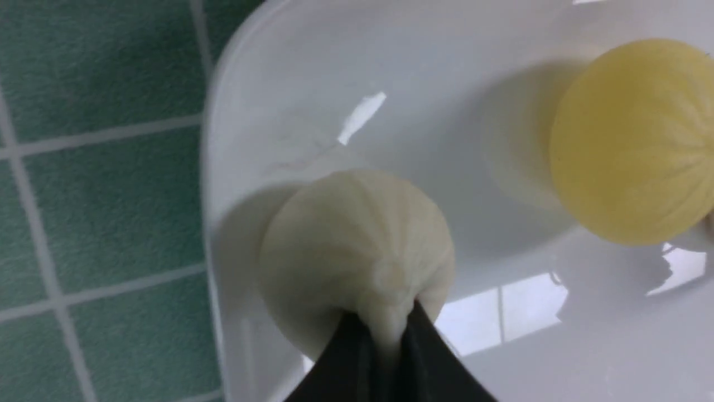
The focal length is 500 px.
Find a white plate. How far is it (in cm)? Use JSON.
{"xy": [422, 81], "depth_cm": 13.7}
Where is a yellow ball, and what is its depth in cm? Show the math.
Position in the image: (633, 126)
Edge pixels: (631, 43), (631, 244)
Size in pixels = 244 - 43 = 201 px
Physical size: about 5.3 cm
Depth = focal length * physical size / size in pixels = 500 * 5.3 / 201 = 13.2 cm
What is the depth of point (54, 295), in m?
0.134
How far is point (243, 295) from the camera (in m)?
0.141
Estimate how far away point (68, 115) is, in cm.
12.5
